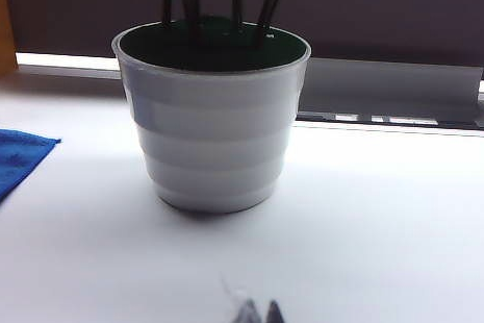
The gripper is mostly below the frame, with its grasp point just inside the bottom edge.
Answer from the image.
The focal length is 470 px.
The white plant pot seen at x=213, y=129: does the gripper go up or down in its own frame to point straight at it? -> Move the gripper down.
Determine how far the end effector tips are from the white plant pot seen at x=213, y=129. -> My estimate: 26.4 cm.
